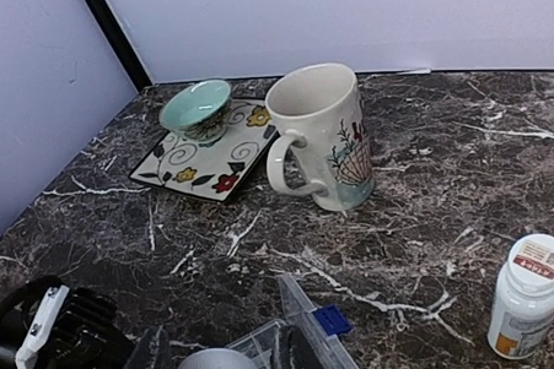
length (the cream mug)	15 cm
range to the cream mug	36 cm
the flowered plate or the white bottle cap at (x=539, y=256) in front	the white bottle cap
